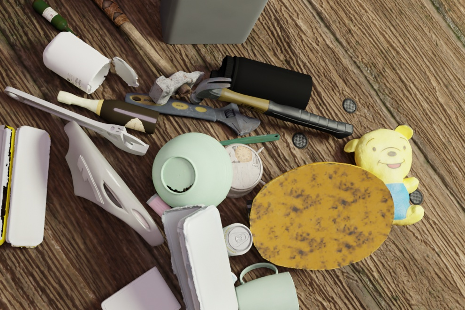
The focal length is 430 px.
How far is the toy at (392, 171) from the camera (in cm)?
89.9
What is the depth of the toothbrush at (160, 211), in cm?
79.8
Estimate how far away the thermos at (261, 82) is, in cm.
87.3
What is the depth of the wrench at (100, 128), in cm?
78.3
